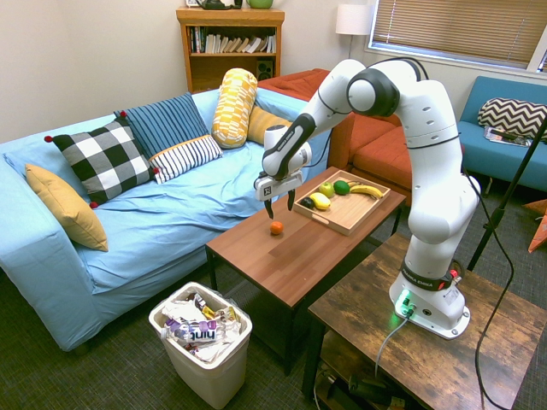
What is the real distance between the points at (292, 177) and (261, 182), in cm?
13.6
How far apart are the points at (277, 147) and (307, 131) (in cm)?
11.7
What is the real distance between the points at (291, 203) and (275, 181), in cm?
14.4
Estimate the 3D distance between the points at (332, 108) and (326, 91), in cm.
4.3
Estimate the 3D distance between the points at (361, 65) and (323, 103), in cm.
12.8
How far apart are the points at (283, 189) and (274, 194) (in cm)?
3.9
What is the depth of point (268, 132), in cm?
112.0
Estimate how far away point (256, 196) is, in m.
1.211
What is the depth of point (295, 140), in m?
0.957
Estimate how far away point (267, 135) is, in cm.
112.5
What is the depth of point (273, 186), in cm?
122.0
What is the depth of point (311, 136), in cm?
94.3
